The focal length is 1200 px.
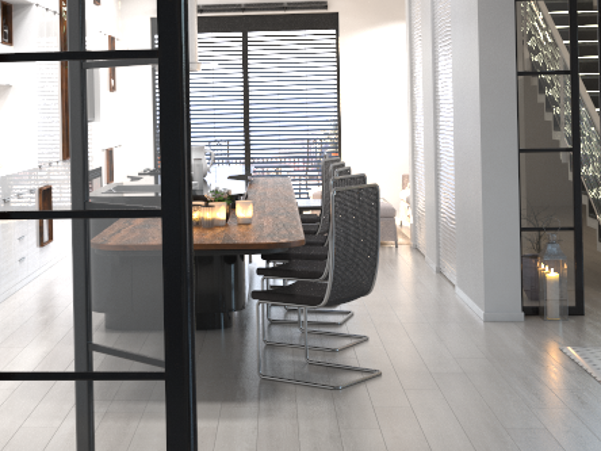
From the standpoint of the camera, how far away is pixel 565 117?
822cm

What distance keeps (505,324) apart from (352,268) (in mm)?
2034

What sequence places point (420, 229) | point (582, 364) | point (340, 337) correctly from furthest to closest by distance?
point (420, 229) > point (340, 337) > point (582, 364)

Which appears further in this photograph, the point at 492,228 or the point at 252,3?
the point at 252,3

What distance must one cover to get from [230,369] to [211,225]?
83 cm

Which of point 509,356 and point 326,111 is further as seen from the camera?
point 326,111

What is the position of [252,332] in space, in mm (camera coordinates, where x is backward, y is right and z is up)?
(-7761, -311, -677)

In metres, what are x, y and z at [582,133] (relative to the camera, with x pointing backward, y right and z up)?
(-10.06, 2.28, 0.76)

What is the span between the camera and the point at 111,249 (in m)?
3.86

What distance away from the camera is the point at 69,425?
3.91 meters

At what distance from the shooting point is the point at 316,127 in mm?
16725

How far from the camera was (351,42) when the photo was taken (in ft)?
53.3

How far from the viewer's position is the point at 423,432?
17.8 ft

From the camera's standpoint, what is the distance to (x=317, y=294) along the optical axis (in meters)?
6.39

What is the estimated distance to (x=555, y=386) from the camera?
20.7 ft

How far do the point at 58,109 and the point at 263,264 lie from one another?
23.8ft

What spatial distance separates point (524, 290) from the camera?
833cm

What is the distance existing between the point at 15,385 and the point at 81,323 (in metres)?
0.30

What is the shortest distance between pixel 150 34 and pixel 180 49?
0.36 feet

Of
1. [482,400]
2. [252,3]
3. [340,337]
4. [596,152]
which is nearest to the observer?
[482,400]

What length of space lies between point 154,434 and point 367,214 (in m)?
2.72

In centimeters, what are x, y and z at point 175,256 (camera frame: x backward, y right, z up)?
(-385, -40, -10)

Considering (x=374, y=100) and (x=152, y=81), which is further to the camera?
(x=374, y=100)
